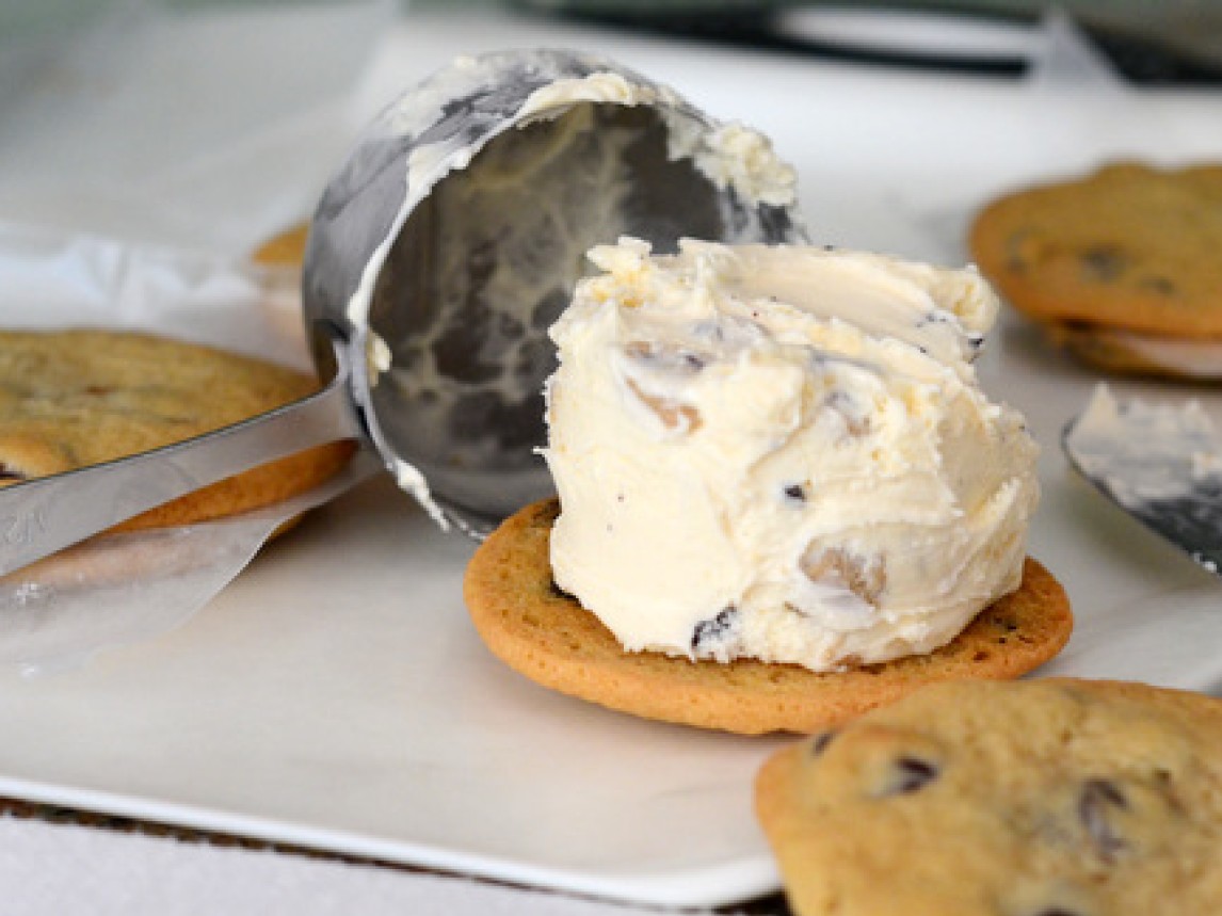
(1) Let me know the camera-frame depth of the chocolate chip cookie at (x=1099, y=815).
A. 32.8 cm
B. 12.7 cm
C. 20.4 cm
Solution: A. 32.8 cm
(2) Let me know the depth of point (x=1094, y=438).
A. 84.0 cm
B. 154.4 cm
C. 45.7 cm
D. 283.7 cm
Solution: C. 45.7 cm
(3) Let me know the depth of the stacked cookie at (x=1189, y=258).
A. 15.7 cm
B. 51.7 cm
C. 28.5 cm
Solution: B. 51.7 cm
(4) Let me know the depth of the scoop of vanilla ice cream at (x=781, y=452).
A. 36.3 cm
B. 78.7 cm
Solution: A. 36.3 cm
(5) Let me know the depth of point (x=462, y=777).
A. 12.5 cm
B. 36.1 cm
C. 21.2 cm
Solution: B. 36.1 cm
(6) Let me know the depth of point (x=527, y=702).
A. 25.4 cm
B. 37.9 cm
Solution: B. 37.9 cm
